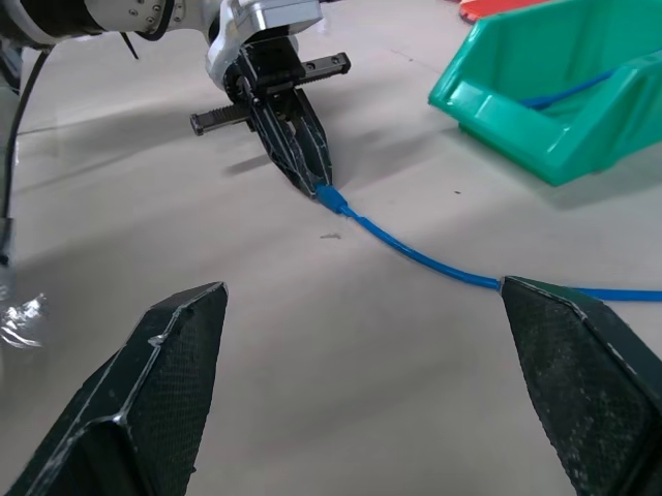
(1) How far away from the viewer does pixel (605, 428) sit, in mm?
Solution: 64 millimetres.
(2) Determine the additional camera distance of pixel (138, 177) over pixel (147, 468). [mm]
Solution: 243 millimetres.
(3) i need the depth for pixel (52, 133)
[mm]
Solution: 377 millimetres.
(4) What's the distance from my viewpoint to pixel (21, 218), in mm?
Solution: 282 millimetres.
